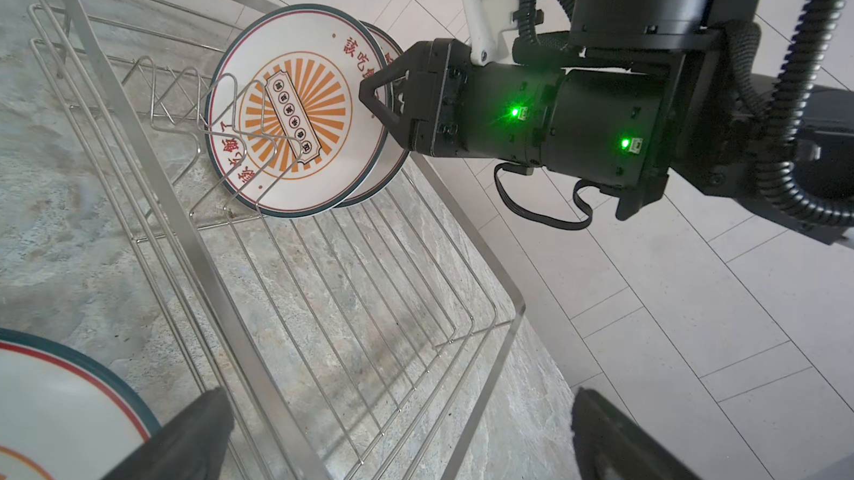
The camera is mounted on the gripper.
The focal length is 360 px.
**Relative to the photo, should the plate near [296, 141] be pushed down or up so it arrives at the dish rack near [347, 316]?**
Down

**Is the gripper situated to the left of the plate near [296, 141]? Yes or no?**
No

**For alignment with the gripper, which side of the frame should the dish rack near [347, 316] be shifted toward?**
Right

